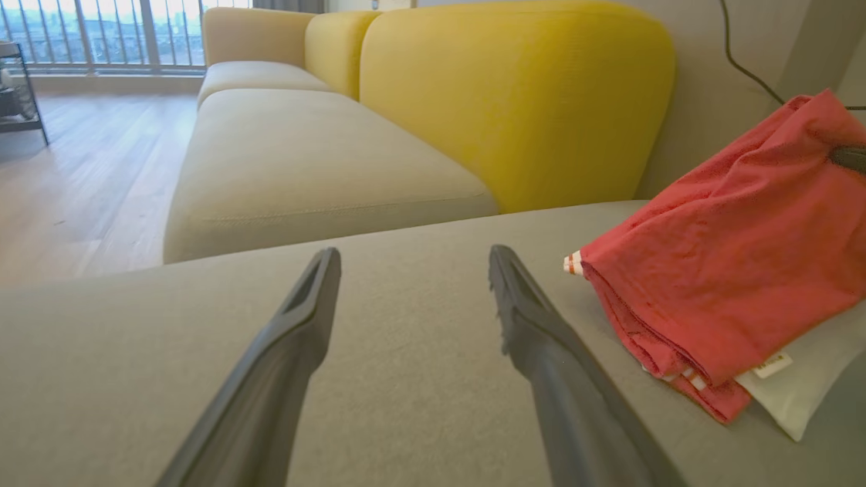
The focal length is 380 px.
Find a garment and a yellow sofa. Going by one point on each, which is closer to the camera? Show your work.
Garment: pixel (751, 241), depth ≈ 25.3 cm
Yellow sofa: pixel (520, 86), depth ≈ 70.4 cm
Comparison: 25.3 < 70.4
Closer to the camera: garment
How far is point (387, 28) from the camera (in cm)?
129.7
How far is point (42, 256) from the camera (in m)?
0.965
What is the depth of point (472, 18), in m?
0.865
